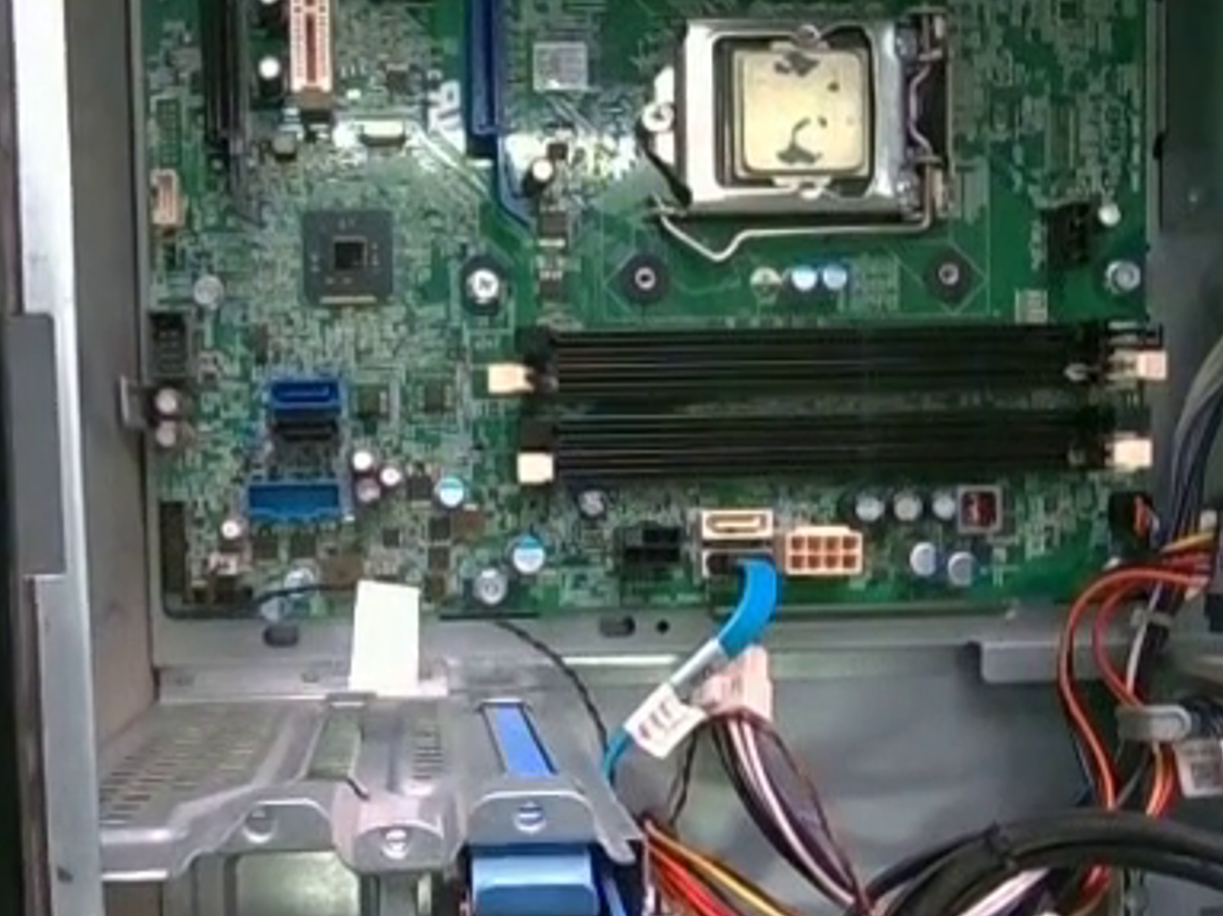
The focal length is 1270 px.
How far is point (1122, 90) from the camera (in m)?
0.309
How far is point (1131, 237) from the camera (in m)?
0.311
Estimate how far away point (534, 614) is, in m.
0.314
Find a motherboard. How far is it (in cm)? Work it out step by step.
Location: (653, 161)
Edge pixels: (149, 203), (1145, 192)
Apparent size = √((1145 − 149)² + (203 − 192)²) = 996 px
True size ≈ 24.4 cm
Depth = focal length × true size ÷ apparent size = 1270 × 24.4 ÷ 996 = 31.1 cm
